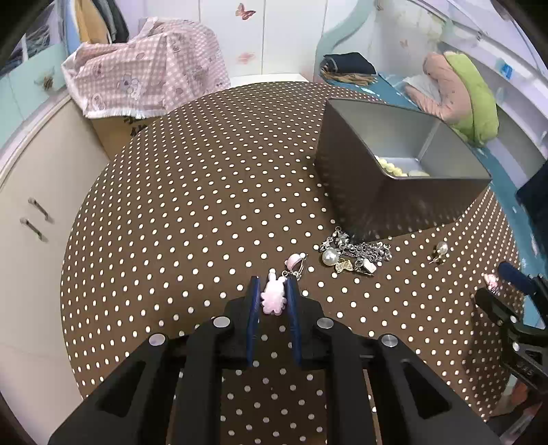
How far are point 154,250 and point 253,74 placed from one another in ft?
4.99

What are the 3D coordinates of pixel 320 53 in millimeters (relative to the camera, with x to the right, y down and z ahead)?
(316, -1233, 1075)

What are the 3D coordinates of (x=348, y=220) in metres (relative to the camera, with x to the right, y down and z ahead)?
(0.052, -0.006, 0.143)

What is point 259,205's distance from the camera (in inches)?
6.59

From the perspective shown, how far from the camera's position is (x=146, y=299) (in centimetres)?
12.3

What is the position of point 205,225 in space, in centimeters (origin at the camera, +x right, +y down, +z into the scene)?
(-5.3, -0.4, 15.6)

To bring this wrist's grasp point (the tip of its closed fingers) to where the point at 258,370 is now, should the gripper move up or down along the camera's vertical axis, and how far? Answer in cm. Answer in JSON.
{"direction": "down", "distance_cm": 4.8}

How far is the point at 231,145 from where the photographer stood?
209 millimetres

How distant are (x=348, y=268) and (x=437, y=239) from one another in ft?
0.34

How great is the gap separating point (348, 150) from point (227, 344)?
126mm

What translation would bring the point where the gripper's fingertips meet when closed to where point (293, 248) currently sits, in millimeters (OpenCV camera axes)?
(13, -22, 17)

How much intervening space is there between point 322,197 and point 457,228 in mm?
154

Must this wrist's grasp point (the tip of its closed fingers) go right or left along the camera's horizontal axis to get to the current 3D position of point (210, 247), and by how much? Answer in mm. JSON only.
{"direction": "left", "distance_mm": 46}

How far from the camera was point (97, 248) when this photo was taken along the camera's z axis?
0.14 m

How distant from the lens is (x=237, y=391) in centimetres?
9.6

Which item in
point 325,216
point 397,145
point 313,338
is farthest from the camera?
point 397,145

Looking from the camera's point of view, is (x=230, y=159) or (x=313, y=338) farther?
(x=230, y=159)

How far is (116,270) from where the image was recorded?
132 mm

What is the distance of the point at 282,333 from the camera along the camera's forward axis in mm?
117

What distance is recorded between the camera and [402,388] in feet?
0.13

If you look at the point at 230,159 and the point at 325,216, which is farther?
the point at 230,159

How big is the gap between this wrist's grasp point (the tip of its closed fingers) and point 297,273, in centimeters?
1.8

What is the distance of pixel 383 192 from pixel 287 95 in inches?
10.48

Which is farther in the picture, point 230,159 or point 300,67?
point 300,67

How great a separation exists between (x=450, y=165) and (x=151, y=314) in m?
0.30

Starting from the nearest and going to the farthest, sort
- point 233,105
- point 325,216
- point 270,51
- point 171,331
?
1. point 171,331
2. point 325,216
3. point 233,105
4. point 270,51

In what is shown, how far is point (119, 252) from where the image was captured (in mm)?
141
